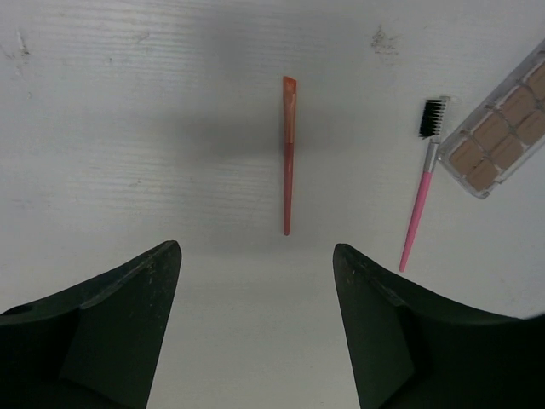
### Find the distance between the thin red-orange stick seen at (x=289, y=153) and the camera.
The thin red-orange stick seen at (x=289, y=153) sits about 20.9 cm away.

### Is the surface at (x=125, y=116) set back farther from the camera than the surface at (x=324, y=245)?
No.

### please estimate depth for the flat brown-pink palette seen at (x=502, y=128)
Maybe 21.2 cm.

### By how much does the camera's distance to the surface at (x=315, y=345) exceed its distance to the surface at (x=209, y=121)?
It's 9.4 cm farther away.

### Please tell me the depth of the surface at (x=220, y=209) as seen from the camera.
Roughly 22.0 cm from the viewpoint.

### please estimate depth for the surface at (x=427, y=253)
About 26.1 cm from the camera.

